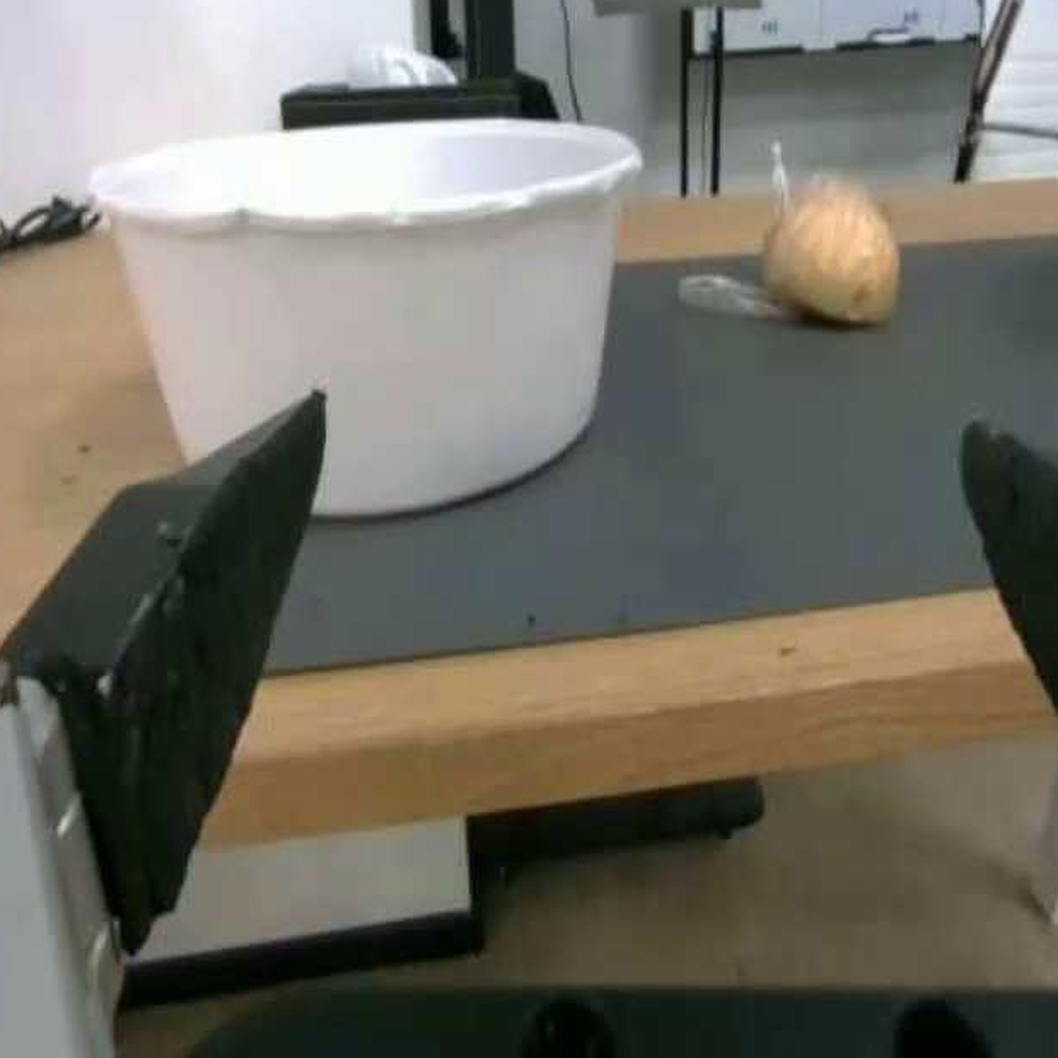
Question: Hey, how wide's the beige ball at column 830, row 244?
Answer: ~7.5 centimeters.

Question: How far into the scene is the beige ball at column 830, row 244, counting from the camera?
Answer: ~47.5 centimeters.

